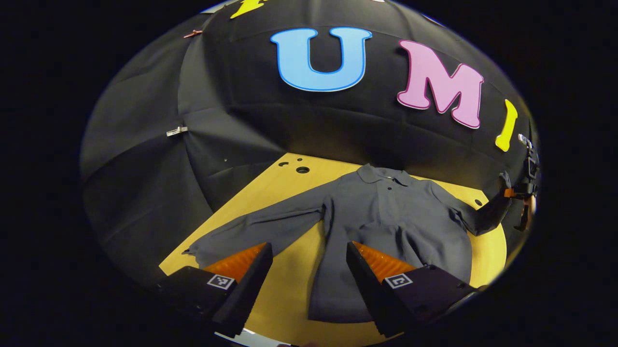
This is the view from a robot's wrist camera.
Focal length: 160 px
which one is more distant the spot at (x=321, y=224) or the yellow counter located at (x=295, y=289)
The spot at (x=321, y=224).
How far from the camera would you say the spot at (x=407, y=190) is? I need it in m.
0.475 m.
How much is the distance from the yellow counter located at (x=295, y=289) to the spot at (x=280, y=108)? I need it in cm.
63.8 cm.
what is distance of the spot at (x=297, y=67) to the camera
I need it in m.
0.390 m.
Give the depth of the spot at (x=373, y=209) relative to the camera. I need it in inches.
15.8 in.
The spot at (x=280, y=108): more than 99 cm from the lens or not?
Nope.
